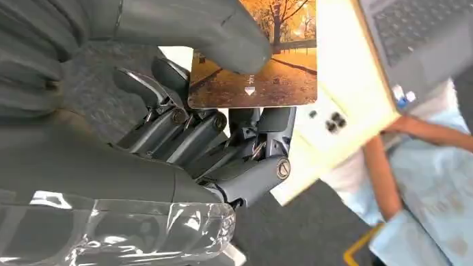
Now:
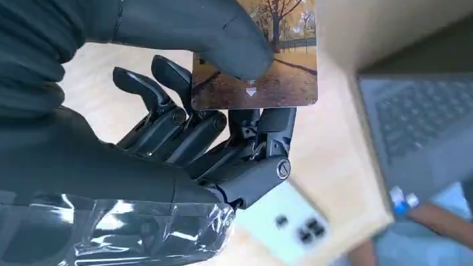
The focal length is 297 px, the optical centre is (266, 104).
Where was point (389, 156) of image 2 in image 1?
[388, 58]
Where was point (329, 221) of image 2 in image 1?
[348, 115]
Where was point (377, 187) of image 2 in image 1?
[382, 87]
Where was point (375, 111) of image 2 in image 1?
[374, 21]
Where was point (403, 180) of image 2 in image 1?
[402, 78]
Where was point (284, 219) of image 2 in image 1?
[315, 113]
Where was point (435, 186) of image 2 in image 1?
[428, 84]
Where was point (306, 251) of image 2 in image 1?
[333, 139]
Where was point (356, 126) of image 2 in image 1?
[361, 36]
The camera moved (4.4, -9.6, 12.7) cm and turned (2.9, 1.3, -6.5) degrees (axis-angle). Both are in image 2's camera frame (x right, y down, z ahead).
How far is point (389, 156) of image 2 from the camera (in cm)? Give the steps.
Same point in image 1: (388, 58)
Lens distortion: small
With the camera's turn undone = (388, 58) rotated by (-2.9, -1.3, 6.5) degrees = (383, 87)
Shift in y = 87 - 156 = -69 px
Pixels from centre = 87 - 104 = -17 px
Depth = (focal length * move down - pixels from centre * move ahead) / shift = (297 * (-9.6) - (-17) * 12.7) / (-69) = (-2851.2 - (-215.9)) / (-69) = -2635.3 / (-69) = 38.2 cm
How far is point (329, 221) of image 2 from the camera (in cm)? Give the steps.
Same point in image 1: (348, 115)
Lens distortion: small
With the camera's turn undone = (348, 115) rotated by (-2.9, -1.3, 6.5) degrees = (338, 139)
Shift in y = 139 - 221 = -82 px
Pixels from centre = 139 - 104 = 35 px
Depth = (focal length * move down - pixels from centre * move ahead) / shift = (297 * (-9.6) - 35 * 12.7) / (-82) = (-2851.2 - 444.5) / (-82) = -3295.7 / (-82) = 40.2 cm
